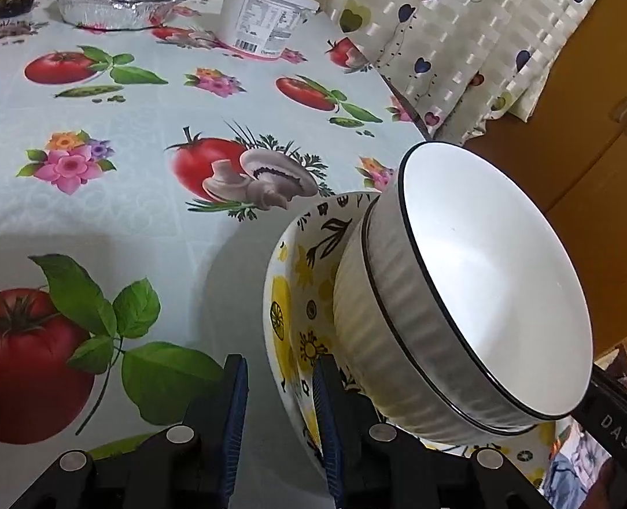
Prompt: Along the viewing direction, how far away is the white tub at <265, 18> (inches)?
Response: 13.0 inches

Prompt: Compute the depth difference, the spot at <480, 144> minus the spot at <538, 283>. Measure in inches.
Response: 30.8 inches

Prompt: The spot at <43, 307> or the spot at <508, 39>: which one is nearer the camera?
Response: the spot at <43, 307>

Prompt: If I'm looking through this camera, how far away is the spot at <220, 404> (inches)?
Response: 3.5 inches

Prompt: what's the real distance the white tub at <265, 18> to the spot at <480, 144>
Measure in inches.
Response: 32.1 inches

Prompt: Tell me the distance from the viewpoint to the spot at <229, 206>. Measure in inches.
Response: 8.0 inches

